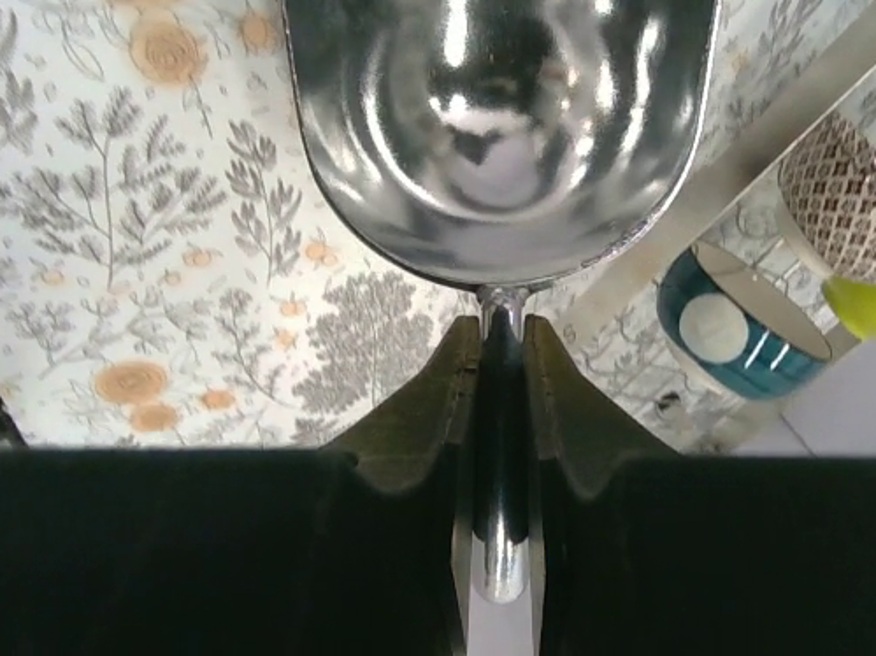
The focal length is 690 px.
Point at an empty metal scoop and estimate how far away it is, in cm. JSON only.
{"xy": [495, 42], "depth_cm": 9.2}
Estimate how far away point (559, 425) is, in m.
0.086
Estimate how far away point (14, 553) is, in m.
0.031
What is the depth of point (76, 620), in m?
0.029
